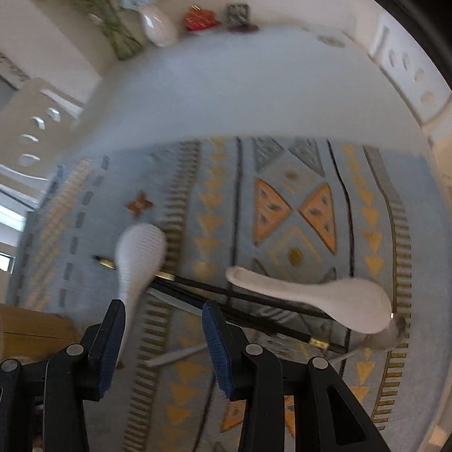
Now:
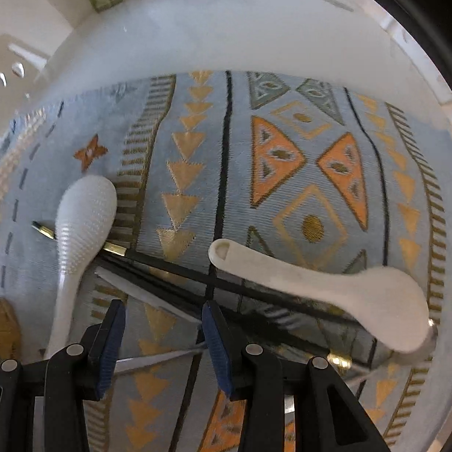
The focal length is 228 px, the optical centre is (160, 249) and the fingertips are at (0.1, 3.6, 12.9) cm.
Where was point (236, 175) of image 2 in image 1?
[244, 224]
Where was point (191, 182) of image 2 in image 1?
[215, 230]
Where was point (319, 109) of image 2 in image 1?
[305, 165]
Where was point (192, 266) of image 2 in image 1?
[217, 284]
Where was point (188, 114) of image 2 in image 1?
[211, 177]
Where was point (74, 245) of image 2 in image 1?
[133, 273]
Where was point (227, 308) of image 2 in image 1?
[240, 310]
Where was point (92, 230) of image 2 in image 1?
[148, 263]
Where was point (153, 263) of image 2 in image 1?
[191, 284]
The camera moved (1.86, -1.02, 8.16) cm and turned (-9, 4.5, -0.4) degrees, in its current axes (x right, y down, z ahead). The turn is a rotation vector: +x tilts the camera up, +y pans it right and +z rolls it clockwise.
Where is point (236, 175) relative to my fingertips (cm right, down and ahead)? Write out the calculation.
Same point in image 1: (244, 224)
Lens distortion: too large to triangulate
Depth: about 14.7 cm
Right of the camera: about 5.3 cm
Down from the camera: about -5.1 cm
From the fingertips = (right, down, depth) - fingertips = (5.3, -5.1, 14.7) - (0.1, 3.6, 12.9) = (5.2, -8.7, 1.8) cm
If I closed now, would that point be between the fingertips? no
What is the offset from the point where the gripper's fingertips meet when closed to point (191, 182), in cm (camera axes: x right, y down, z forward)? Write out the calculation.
Same point in image 1: (215, 230)
Lens distortion: too large to triangulate
Depth: about 15.8 cm
Right of the camera: about 2.2 cm
Down from the camera: about -4.8 cm
From the fingertips = (right, down, depth) - fingertips = (2.2, -4.8, 15.8) - (0.1, 3.6, 12.9) = (2.1, -8.4, 2.9) cm
If I closed now, would that point be between the fingertips? no
